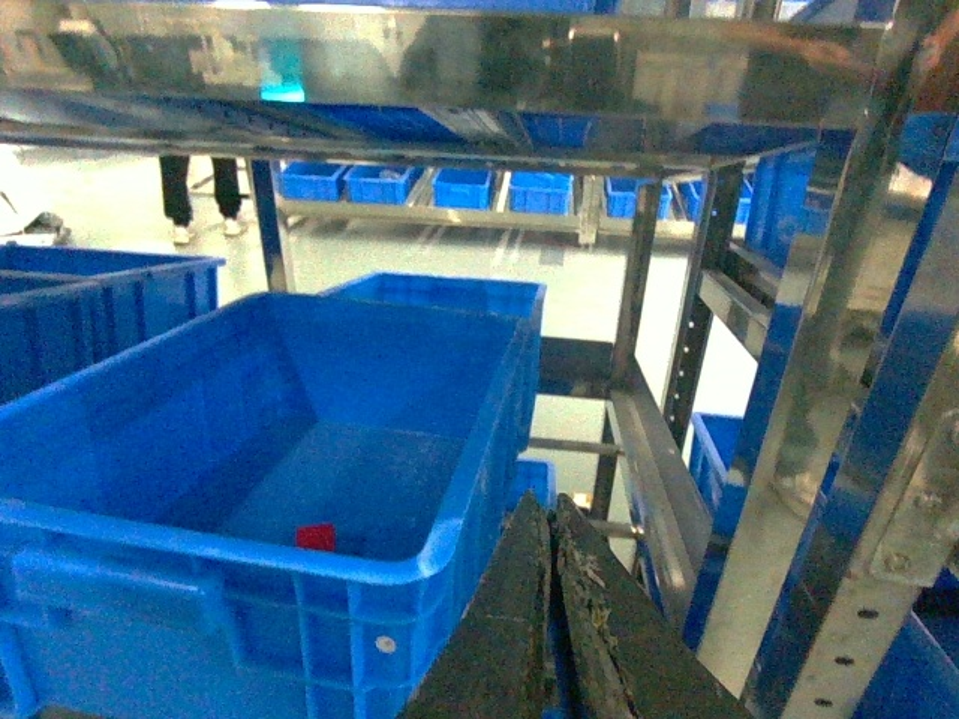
The along-axis distance from the fingertips to the large blue box works out to 18 centimetres.
Relative to the gripper's fingertips, the small red block is positioned 16 centimetres to the left, 30 centimetres down and 29 centimetres forward.
In the left-right direction, the large blue box is displaced from the claw by 3 centimetres to the left.
